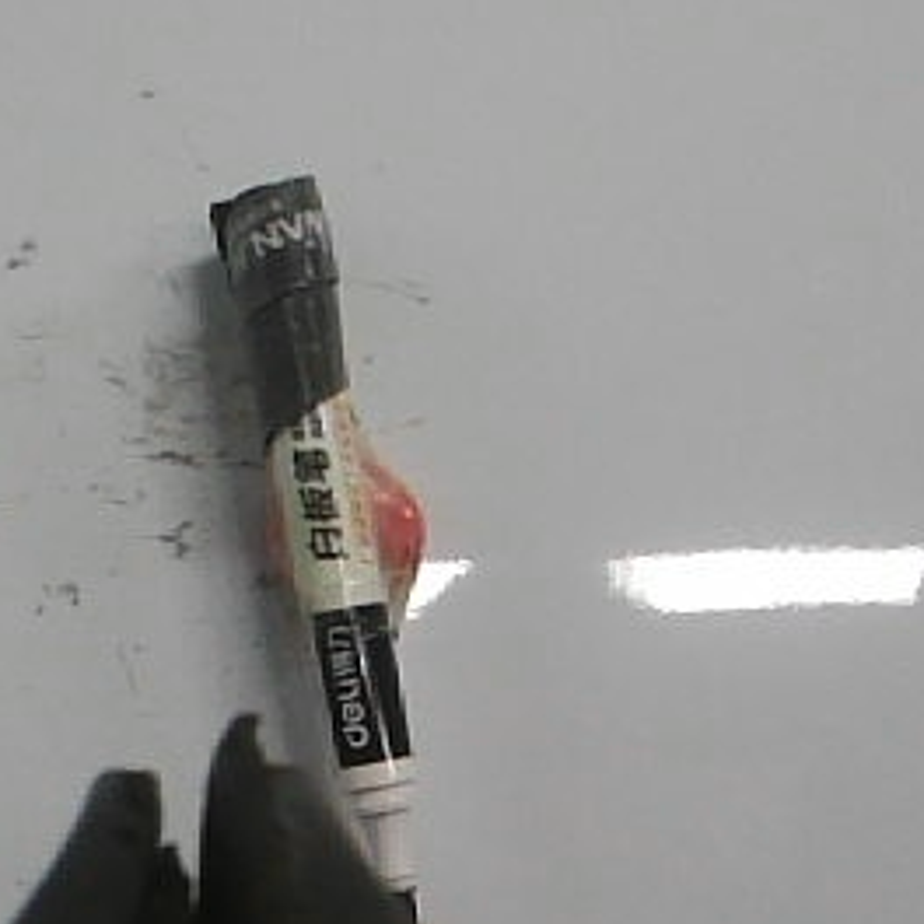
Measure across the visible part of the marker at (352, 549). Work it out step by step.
Actual size ~ 11.1 cm
Edge pixels: (254, 191), (412, 765)
Size in the image = sqrt((412 - 254)**2 + (765 - 191)**2) = 595 px
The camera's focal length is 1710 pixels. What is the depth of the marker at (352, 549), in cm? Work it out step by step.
Distance from the camera = focal length * actual size / size in the image = 1710 * 11.1 / 595 = 31.9 cm
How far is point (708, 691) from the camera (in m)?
0.337
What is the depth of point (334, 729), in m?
0.322
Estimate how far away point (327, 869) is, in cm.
10.3
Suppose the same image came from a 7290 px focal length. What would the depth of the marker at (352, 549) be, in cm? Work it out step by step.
Distance from the camera = focal length * actual size / size in the image = 7290 * 11.1 / 595 = 136.0 cm
